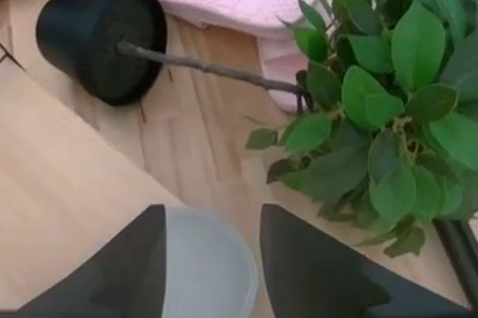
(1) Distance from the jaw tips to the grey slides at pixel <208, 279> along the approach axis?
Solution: 95 millimetres
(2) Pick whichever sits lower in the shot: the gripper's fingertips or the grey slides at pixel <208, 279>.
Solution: The grey slides at pixel <208, 279>
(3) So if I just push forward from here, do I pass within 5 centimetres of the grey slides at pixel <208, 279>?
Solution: No
